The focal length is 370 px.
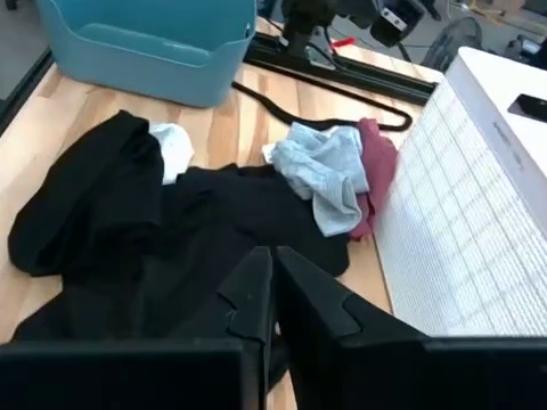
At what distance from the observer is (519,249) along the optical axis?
27.5 cm

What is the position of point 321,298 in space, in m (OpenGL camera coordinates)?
(0.009, -0.018, -0.073)

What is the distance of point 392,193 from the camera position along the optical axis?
0.45 m

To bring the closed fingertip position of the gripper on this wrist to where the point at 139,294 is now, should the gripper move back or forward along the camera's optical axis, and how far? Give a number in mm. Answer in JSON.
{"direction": "forward", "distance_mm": 160}

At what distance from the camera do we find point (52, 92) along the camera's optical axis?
0.46 metres

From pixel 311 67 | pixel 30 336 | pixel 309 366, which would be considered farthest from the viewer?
pixel 311 67

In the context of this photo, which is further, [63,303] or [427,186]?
[427,186]

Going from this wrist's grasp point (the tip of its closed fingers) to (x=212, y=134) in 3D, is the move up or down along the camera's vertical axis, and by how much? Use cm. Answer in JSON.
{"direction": "up", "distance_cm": 11.6}

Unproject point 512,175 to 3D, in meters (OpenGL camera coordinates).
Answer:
(0.177, 0.022, -0.288)

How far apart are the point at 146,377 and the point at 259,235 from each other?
33.3 cm

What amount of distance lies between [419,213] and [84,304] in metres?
0.32

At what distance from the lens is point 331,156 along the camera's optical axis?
448mm

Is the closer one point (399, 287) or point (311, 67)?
point (399, 287)

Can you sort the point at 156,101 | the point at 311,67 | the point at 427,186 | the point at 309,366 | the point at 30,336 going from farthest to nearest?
1. the point at 311,67
2. the point at 156,101
3. the point at 427,186
4. the point at 30,336
5. the point at 309,366

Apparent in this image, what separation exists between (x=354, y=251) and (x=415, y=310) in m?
0.10

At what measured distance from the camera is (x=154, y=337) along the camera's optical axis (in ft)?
0.88

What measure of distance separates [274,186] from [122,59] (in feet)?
0.84

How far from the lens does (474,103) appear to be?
337 millimetres

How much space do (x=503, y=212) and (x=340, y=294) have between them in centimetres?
27.0

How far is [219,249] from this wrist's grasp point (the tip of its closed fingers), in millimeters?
215

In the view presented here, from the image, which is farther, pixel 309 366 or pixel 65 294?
pixel 65 294

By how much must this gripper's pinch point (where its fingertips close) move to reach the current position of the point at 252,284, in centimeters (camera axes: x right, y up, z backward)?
(-0.7, 0.2, 3.1)

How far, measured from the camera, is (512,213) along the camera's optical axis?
0.28m

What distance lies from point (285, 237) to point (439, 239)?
0.14m

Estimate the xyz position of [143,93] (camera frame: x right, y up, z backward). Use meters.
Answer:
(-0.185, 0.157, -0.512)

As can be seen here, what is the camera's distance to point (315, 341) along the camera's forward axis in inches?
2.73

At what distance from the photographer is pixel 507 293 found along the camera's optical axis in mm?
280
